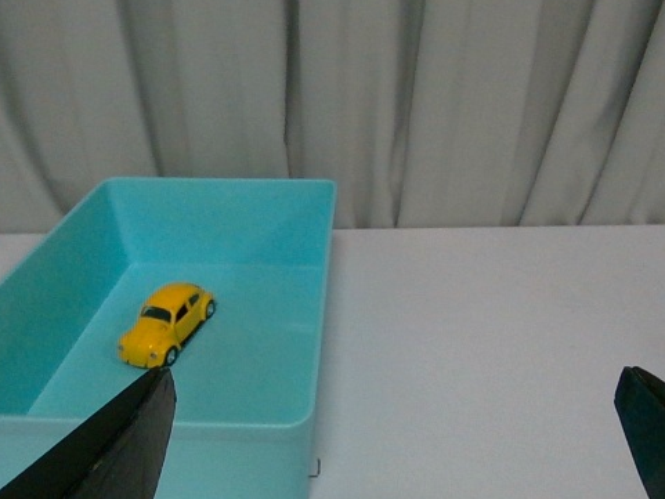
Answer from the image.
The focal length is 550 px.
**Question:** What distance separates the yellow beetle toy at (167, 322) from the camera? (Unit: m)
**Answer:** ~0.453 m

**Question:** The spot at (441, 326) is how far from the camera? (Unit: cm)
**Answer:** ~53.3 cm

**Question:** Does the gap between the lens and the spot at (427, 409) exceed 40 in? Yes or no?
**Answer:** no

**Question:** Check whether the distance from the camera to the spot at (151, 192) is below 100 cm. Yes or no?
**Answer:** yes

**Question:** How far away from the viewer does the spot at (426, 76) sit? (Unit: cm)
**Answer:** ~55.6 cm

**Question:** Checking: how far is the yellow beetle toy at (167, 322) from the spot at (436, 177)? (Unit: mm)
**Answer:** ~334 mm

